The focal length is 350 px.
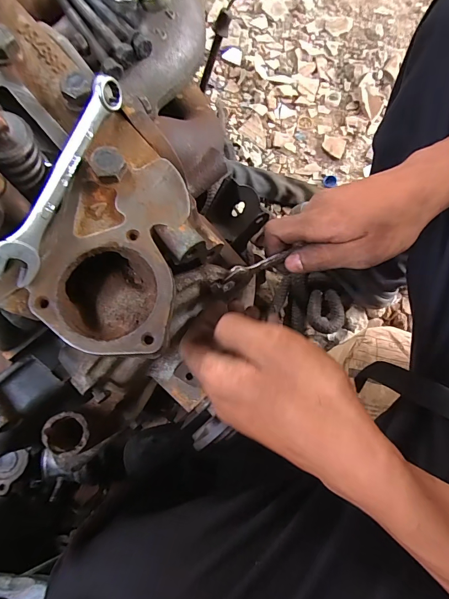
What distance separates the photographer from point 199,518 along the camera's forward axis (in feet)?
0.64

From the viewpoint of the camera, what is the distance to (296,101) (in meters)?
0.93

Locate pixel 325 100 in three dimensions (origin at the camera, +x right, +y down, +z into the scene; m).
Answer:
(0.266, -0.517, 0.928)

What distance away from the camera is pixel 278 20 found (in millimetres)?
1016

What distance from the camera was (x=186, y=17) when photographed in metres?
0.28

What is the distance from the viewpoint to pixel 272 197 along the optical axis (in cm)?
81.7

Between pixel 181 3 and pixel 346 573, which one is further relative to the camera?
pixel 181 3

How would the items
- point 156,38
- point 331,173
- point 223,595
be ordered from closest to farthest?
1. point 223,595
2. point 156,38
3. point 331,173

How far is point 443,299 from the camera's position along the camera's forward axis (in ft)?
1.12

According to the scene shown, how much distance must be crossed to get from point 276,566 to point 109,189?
0.23 metres

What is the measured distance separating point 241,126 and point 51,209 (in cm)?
81.3

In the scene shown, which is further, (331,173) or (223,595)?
(331,173)

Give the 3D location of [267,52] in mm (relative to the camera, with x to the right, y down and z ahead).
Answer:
(120, -671, 985)

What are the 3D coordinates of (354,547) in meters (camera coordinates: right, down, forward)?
(0.076, 0.145, 0.193)

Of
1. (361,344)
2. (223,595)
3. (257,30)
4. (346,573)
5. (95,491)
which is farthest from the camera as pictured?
(257,30)

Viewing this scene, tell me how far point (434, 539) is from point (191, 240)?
0.21 meters

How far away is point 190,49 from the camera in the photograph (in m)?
0.28

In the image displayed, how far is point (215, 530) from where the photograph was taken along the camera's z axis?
0.19 metres

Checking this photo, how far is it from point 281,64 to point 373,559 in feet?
3.62

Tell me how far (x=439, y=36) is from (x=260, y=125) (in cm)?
63.2

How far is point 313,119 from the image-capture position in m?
0.91

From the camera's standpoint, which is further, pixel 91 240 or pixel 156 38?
pixel 156 38

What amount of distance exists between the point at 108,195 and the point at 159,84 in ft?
0.39
